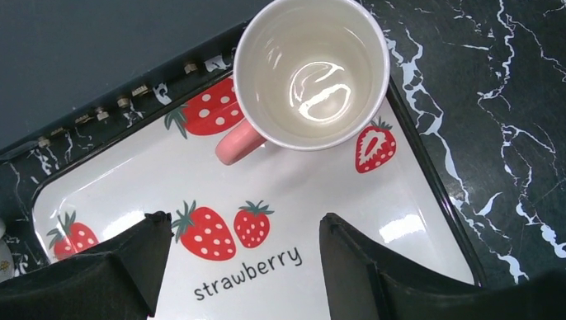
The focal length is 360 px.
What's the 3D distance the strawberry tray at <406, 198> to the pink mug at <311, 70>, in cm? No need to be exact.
13cm
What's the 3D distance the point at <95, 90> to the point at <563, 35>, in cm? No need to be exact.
35cm
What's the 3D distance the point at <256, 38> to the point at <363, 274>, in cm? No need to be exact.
15cm
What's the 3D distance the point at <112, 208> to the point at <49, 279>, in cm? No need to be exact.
28cm
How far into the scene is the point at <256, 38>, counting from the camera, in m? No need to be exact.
That's 0.20m.
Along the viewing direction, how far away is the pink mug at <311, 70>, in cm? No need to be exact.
29cm or so.
